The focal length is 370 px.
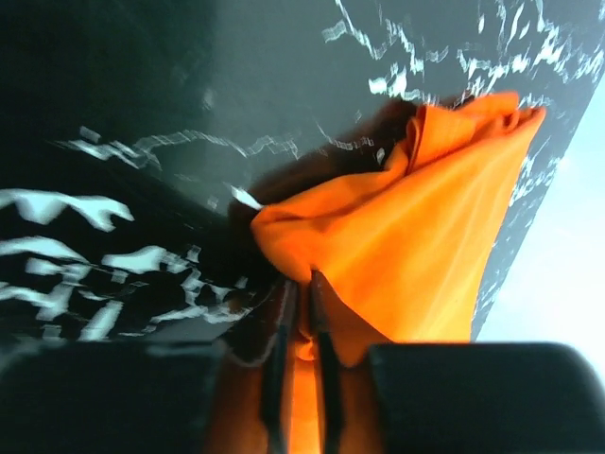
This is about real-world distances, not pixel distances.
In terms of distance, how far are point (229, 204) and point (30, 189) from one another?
0.169 feet

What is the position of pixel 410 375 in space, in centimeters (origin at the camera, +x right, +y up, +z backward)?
(0.9, -1.3, -3.2)

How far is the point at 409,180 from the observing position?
0.514 feet

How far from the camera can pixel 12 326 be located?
0.274 ft

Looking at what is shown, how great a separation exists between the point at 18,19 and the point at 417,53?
0.453ft

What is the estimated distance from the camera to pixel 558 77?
1.088 ft

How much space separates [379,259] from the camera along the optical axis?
0.520ft

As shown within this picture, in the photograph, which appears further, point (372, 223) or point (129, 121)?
point (372, 223)

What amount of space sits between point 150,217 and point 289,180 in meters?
0.050

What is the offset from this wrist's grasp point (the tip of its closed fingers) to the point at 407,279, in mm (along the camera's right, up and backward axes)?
(48, -3, -20)

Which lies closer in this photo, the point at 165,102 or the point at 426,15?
the point at 165,102

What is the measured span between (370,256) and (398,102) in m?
0.068

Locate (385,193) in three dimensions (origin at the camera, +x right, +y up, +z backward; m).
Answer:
(0.032, 0.015, -0.150)

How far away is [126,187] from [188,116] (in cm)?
2.3

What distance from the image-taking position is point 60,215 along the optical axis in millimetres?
81

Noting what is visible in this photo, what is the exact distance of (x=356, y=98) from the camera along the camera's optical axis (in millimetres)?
138

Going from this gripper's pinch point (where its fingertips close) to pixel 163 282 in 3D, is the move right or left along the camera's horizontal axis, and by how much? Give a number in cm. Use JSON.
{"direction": "left", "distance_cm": 4.0}

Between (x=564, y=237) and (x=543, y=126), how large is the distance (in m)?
0.269

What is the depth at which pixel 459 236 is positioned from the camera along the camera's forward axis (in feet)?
0.642

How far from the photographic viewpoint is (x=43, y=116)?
71 mm

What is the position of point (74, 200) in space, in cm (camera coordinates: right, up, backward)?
(-5.2, 0.7, -8.2)

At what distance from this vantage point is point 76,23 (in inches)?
2.71

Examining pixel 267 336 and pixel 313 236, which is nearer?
pixel 267 336

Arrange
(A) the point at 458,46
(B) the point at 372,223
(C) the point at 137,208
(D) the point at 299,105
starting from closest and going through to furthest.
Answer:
1. (C) the point at 137,208
2. (D) the point at 299,105
3. (B) the point at 372,223
4. (A) the point at 458,46

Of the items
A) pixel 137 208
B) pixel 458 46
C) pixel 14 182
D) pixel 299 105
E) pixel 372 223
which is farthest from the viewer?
pixel 458 46

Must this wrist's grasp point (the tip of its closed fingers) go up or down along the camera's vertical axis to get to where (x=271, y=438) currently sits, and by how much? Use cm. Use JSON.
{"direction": "down", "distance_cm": 2.0}

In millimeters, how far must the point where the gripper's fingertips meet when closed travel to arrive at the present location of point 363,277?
27
